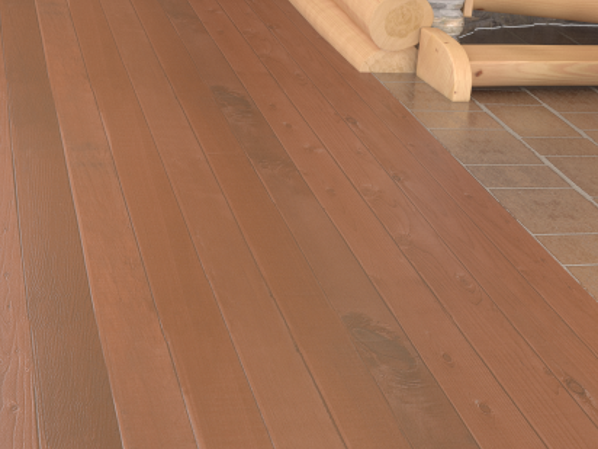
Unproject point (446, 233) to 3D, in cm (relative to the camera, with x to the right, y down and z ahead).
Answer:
(57, 3, 498)

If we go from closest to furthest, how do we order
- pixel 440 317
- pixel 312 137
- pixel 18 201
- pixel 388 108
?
pixel 440 317, pixel 18 201, pixel 312 137, pixel 388 108

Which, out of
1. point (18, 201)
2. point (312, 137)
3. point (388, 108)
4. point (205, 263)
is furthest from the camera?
point (388, 108)

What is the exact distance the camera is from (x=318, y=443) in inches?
137

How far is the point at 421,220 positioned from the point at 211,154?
1.06m

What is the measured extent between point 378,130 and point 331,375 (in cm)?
250

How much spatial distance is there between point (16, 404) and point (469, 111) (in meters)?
3.59

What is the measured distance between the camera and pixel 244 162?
557 centimetres

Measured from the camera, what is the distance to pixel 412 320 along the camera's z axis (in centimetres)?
423

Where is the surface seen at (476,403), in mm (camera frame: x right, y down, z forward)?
(522, 524, 3740)

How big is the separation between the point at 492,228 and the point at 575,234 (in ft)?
1.10

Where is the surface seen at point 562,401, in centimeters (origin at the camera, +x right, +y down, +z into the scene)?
(79, 53, 378)

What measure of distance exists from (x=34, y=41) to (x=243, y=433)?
13.7ft

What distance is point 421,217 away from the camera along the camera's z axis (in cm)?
512

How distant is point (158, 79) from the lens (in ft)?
21.9

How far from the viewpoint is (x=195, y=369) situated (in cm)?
382

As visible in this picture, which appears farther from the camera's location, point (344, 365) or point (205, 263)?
point (205, 263)

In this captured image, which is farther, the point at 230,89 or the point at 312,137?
the point at 230,89

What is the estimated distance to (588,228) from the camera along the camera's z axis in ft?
16.9

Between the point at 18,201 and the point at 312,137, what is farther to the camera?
the point at 312,137

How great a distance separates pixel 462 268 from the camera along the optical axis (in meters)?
4.67

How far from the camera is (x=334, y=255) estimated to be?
15.4 ft

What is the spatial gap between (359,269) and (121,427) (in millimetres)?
1353
